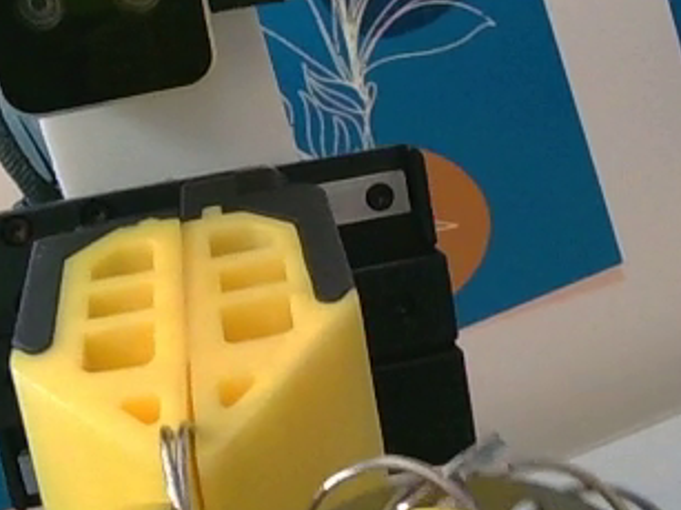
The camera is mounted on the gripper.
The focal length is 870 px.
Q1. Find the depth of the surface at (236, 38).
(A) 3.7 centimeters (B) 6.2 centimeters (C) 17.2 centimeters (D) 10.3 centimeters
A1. C

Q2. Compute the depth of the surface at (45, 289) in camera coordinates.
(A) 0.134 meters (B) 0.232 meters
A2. A

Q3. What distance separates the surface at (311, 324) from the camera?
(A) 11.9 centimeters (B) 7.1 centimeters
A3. A

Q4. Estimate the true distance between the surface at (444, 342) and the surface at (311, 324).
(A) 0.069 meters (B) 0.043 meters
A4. A

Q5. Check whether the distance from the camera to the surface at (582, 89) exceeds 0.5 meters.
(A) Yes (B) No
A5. A

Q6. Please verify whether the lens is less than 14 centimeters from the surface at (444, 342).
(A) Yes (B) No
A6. B

